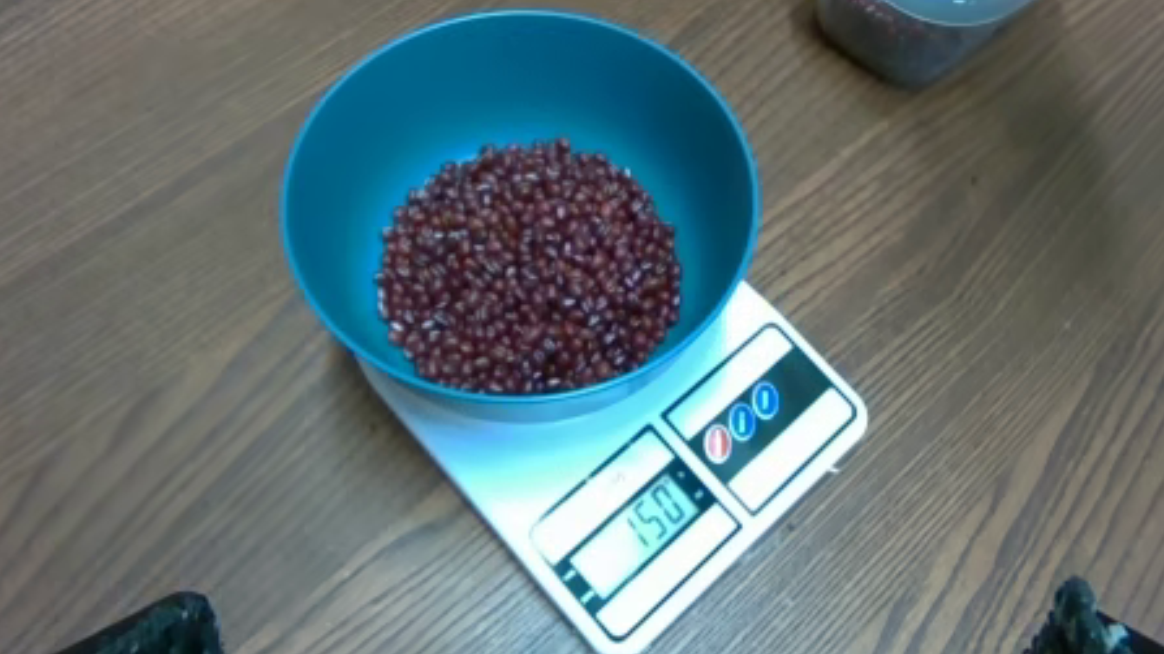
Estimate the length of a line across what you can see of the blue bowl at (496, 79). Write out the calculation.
Actual size ≈ 16.5 cm
Opposite edges: (367, 360), (673, 54)
Apparent size = √((673 - 367)² + (360 - 54)²) = 433 px
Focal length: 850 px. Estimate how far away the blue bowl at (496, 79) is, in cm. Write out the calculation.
Depth = focal length · actual size / apparent size = 850 · 16.5 / 433 = 32.4 cm
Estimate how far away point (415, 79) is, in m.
0.336
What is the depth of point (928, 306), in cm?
40.6
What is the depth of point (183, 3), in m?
0.466
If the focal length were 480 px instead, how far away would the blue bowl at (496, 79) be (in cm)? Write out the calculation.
Depth = focal length · actual size / apparent size = 480 · 16.5 / 433 = 18.3 cm
